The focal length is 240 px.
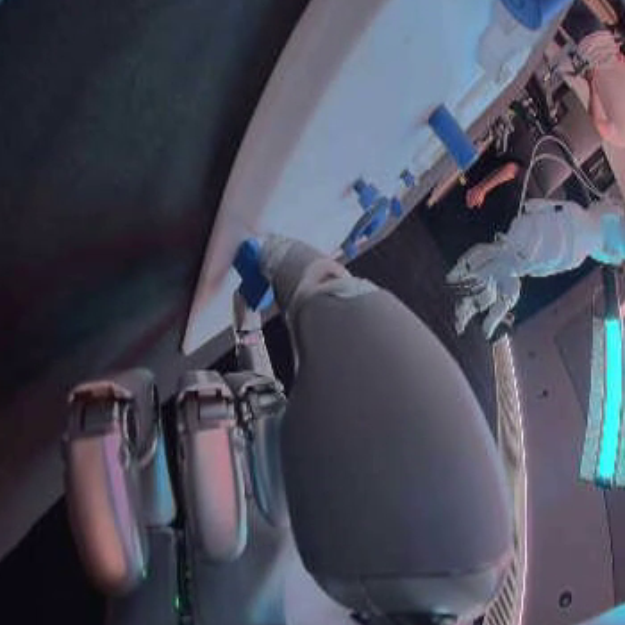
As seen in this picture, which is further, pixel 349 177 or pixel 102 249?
pixel 349 177

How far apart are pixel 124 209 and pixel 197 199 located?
1.20 inches

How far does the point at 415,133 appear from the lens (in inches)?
5.57

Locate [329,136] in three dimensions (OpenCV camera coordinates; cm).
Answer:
(0.7, -5.4, 8.5)

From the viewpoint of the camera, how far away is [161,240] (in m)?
0.087

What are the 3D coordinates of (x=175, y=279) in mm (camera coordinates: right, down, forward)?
(-70, -15, 112)

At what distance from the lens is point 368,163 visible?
13.1 cm

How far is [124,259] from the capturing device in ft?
0.250

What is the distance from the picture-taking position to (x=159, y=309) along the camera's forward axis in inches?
4.62

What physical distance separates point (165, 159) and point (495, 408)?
2.251 metres

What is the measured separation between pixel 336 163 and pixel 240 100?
50 mm

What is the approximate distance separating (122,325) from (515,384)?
2535 mm

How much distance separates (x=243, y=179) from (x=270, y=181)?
0.013 meters

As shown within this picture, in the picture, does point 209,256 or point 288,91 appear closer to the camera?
point 288,91

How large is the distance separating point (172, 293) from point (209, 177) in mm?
58

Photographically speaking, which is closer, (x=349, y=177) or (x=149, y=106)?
(x=149, y=106)

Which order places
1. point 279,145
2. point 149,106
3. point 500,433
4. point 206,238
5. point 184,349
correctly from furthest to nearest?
point 500,433
point 184,349
point 206,238
point 279,145
point 149,106

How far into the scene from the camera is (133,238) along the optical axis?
74mm

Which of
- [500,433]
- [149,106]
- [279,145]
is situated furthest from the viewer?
[500,433]

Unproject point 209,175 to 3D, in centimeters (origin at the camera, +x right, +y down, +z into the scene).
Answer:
(-4.0, -4.4, 8.5)

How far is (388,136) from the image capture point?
121 mm

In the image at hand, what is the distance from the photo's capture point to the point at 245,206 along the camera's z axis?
0.307 feet

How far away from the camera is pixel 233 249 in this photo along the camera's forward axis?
121 mm
